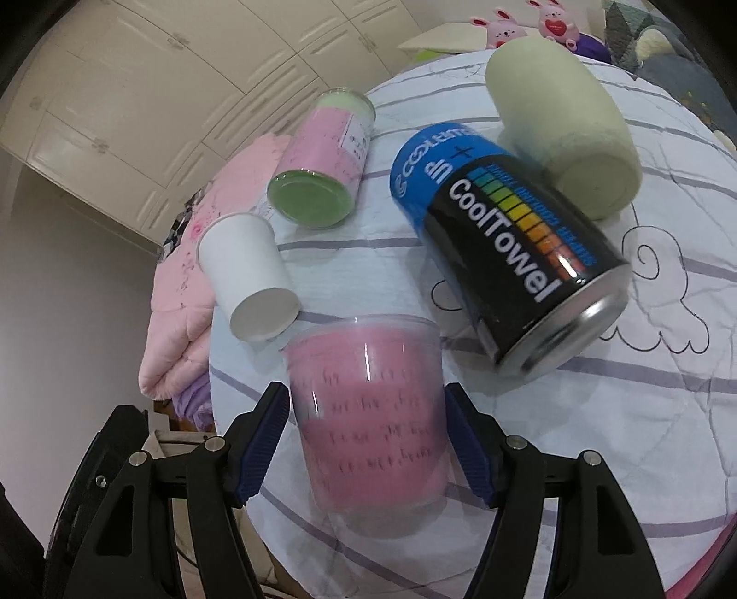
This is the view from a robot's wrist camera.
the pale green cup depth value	0.076 m
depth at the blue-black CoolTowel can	0.075 m
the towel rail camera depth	no towel rail visible
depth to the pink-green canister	0.172 m
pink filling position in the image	column 373, row 415
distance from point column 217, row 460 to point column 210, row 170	1.918 m
